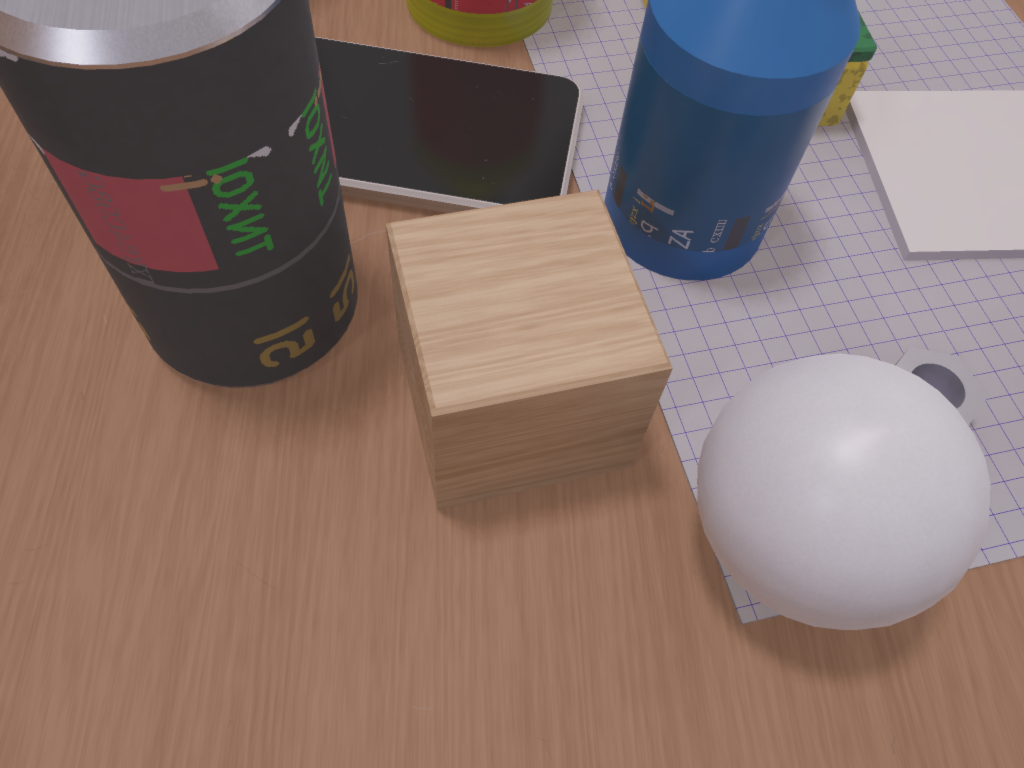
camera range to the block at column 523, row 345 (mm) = 195
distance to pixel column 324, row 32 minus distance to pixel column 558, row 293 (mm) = 131
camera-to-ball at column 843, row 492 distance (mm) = 174
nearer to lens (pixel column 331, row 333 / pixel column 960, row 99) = pixel column 331, row 333
